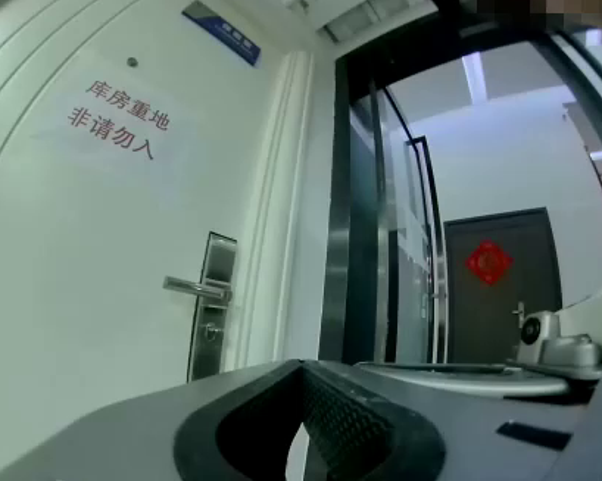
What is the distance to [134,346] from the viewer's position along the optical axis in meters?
0.300

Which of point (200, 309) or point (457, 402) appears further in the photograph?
point (200, 309)

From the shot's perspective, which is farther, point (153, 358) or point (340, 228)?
point (340, 228)

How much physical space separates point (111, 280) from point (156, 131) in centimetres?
30.2

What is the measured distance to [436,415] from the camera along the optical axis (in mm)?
54

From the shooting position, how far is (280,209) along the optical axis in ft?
1.844

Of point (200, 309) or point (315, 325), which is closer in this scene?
point (200, 309)

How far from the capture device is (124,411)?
0.049m

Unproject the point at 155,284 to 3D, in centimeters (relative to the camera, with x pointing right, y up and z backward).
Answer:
(-26.3, -7.7, -35.1)

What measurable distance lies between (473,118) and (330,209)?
342.4 cm

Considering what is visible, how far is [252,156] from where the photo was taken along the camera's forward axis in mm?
577

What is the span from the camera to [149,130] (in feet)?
1.215

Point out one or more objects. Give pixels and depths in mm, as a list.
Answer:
- red-lettered notice [122, 115]: 328 mm
- lock plate [209, 311]: 411 mm

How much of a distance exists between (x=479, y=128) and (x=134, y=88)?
3751mm

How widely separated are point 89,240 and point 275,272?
0.377 metres

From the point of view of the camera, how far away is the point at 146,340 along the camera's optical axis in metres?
0.318

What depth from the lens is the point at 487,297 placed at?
1.787 metres

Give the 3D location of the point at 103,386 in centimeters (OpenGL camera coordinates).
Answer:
(-32.2, -23.3, -24.2)
